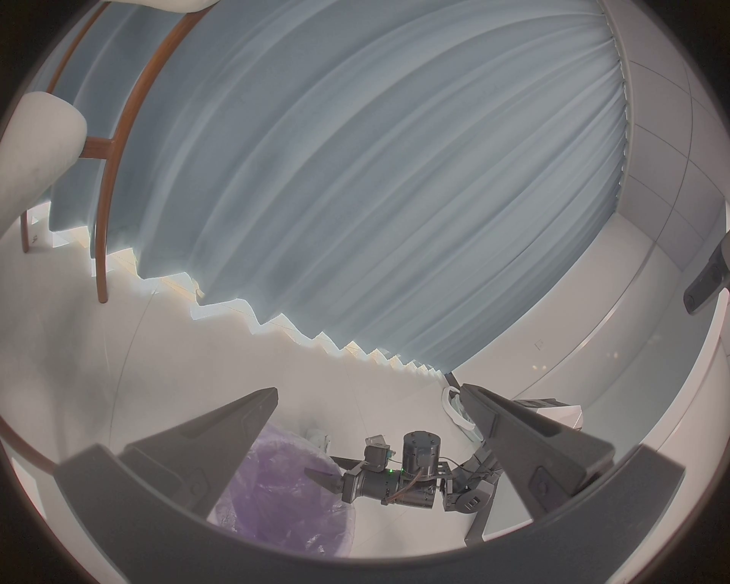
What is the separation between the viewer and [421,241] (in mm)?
634

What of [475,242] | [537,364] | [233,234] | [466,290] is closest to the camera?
[233,234]

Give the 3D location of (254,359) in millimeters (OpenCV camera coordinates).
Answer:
(-366, 221, 585)

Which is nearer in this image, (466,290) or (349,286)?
(349,286)

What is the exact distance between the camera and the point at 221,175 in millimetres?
358

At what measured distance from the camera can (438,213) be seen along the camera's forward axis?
1.897ft

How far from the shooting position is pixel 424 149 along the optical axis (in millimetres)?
419

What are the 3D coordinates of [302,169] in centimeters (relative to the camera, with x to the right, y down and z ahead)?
(-14.3, -28.4, 39.6)

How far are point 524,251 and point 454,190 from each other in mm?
648

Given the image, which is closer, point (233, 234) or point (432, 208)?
point (233, 234)

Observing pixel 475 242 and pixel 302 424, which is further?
pixel 475 242

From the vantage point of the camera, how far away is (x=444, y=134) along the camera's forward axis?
401 mm

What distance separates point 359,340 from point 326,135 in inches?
32.08

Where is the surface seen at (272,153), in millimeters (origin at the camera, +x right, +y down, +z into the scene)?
(-193, -293, 338)

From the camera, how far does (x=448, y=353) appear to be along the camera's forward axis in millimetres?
1435

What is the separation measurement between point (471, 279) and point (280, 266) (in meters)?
0.817

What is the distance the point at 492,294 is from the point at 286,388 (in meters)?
1.105

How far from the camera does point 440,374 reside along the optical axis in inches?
70.61

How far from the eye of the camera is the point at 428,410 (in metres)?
1.157

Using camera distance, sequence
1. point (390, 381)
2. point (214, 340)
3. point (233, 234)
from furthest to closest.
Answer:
point (390, 381), point (214, 340), point (233, 234)

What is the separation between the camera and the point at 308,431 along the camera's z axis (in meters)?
0.537

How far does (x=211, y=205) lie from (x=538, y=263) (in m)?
1.589

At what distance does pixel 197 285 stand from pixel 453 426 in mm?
1751
